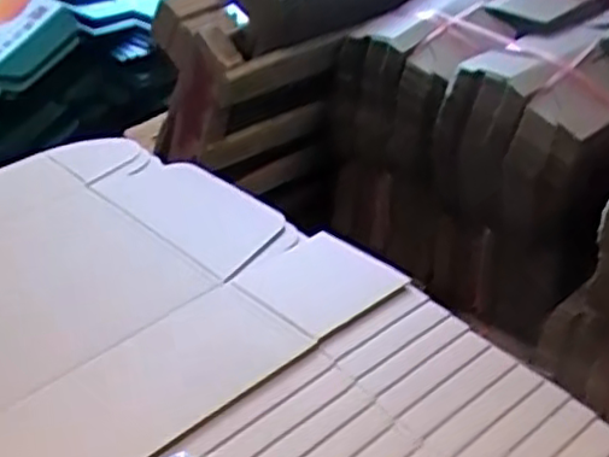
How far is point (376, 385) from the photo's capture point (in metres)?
0.704

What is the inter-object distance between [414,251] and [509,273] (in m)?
0.199

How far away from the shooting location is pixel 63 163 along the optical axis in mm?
1107

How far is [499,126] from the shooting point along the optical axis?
1.101m

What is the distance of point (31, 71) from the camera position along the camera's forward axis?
251.7 cm

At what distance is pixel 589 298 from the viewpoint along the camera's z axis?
3.491 feet

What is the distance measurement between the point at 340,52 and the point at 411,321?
63.0 centimetres

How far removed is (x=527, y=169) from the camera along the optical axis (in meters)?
1.084

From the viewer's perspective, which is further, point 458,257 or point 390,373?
point 458,257

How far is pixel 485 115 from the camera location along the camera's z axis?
1.125 m

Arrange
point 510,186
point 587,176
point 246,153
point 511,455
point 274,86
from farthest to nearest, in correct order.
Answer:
point 246,153, point 274,86, point 510,186, point 587,176, point 511,455

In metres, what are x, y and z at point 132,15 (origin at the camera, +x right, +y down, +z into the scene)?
(-0.449, -0.556, 1.981)

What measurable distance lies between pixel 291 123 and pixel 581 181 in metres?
0.525

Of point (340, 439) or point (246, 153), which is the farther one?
point (246, 153)

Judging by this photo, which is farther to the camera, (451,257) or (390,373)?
(451,257)

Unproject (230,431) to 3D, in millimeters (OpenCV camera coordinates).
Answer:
(-62, 172, 654)

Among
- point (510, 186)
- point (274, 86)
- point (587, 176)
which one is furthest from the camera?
point (274, 86)

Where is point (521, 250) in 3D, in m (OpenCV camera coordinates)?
(0.331, 0.033, 1.198)

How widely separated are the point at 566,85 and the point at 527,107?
0.285ft

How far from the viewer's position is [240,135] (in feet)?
4.405

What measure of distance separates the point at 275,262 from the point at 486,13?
0.634 meters

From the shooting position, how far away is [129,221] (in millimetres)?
942

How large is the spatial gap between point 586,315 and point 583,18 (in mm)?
470
